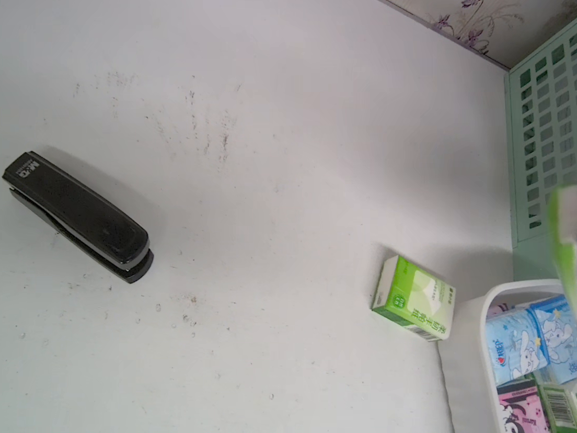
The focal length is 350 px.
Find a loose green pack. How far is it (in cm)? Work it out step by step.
Pixel: (414, 297)
Edges: (377, 278), (452, 318)
Apparent size = √((452 - 377)² + (318 - 278)²) = 85 px
Physical size ≈ 8.0 cm
Depth = focal length · physical size / apparent size = 350 · 8.0 / 85 = 32.9 cm
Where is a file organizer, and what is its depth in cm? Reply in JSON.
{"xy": [556, 94], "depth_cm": 43.5}
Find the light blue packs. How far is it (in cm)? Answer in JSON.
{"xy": [536, 338], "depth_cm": 33.2}
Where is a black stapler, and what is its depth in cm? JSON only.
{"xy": [79, 218], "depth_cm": 23.4}
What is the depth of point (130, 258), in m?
0.235
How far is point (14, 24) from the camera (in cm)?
28.6
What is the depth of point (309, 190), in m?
0.349
